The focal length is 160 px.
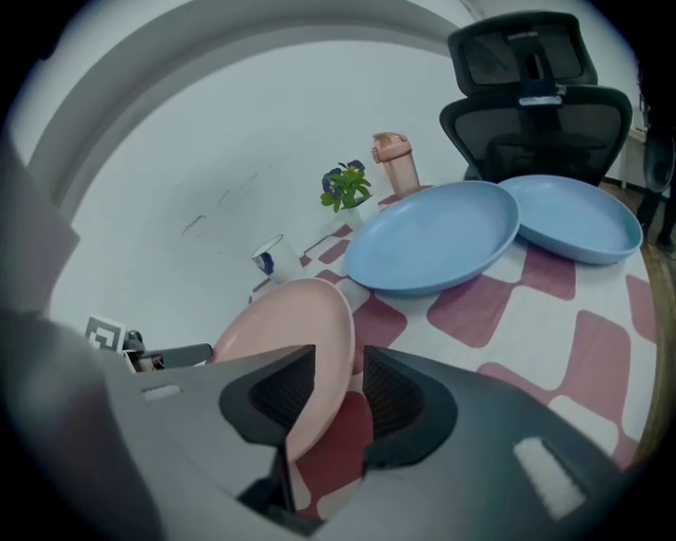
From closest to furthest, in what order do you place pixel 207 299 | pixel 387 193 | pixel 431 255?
pixel 431 255
pixel 207 299
pixel 387 193

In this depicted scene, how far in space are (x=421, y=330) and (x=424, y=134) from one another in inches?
28.06

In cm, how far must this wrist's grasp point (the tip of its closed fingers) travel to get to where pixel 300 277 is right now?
22.1

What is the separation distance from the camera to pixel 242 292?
15.71 inches

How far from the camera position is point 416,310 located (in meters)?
0.153

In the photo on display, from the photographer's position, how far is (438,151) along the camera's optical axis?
521 millimetres

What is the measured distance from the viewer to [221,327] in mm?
398

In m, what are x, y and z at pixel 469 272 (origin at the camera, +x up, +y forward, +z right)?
(-0.003, 0.103, 0.100)

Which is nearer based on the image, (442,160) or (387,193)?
(387,193)

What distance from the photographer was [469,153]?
33.4 cm

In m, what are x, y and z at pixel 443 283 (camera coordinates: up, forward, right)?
(-0.013, 0.115, 0.082)

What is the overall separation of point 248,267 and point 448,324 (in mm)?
435

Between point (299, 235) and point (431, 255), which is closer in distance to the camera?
point (431, 255)

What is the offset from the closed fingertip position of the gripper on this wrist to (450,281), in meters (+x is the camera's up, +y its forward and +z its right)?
(0.042, 0.005, 0.094)

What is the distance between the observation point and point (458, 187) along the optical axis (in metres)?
0.212

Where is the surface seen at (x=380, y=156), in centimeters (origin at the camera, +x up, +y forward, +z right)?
(26.7, 33.3, 9.8)

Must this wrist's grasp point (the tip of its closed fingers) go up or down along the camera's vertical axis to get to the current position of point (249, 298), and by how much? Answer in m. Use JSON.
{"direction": "down", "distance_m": 0.027}

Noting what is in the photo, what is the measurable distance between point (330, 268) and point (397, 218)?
6.23 inches

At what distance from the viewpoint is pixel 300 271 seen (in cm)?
31.5

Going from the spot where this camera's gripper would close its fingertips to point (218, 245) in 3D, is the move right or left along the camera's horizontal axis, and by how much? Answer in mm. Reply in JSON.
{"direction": "left", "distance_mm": 300}

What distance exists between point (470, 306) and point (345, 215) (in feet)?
0.946

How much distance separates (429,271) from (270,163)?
412 mm

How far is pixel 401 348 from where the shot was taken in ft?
0.429

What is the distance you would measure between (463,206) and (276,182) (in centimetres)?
40.0

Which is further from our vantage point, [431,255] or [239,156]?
[239,156]

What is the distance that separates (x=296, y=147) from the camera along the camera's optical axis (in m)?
0.343

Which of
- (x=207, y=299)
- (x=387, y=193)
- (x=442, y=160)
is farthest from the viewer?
(x=442, y=160)
